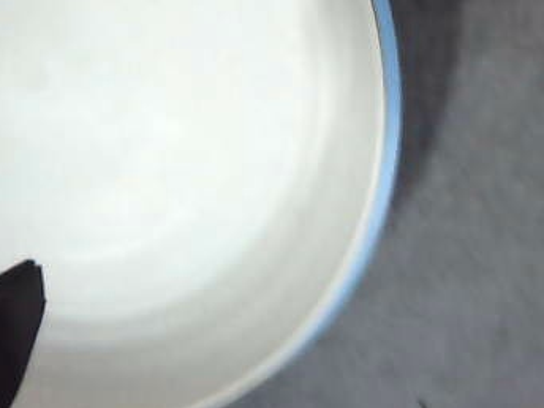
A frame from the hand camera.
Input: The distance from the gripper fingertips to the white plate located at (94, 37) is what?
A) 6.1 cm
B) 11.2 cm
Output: B
